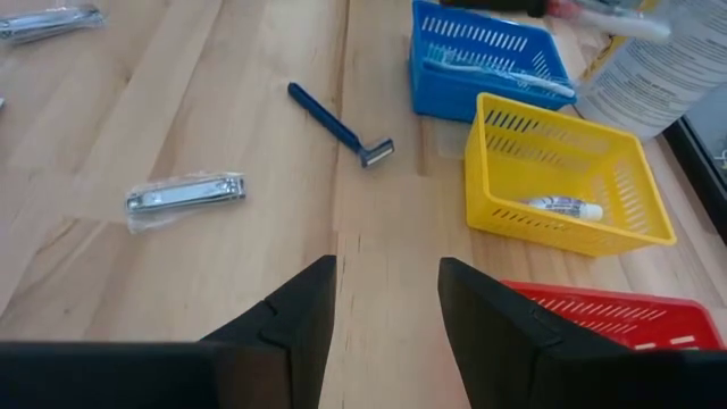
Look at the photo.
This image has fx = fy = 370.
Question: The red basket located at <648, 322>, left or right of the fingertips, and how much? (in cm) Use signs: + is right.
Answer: 19.1

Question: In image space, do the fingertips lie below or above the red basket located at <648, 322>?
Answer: above

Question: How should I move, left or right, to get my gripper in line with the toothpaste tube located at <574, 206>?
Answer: right

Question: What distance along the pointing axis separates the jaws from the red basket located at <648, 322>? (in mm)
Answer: 116

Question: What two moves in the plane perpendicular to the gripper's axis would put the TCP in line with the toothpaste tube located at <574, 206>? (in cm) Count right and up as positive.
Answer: 16.9, -5.2

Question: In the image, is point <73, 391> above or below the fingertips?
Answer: below

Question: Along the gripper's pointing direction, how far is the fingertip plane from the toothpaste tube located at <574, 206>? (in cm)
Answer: 19.4

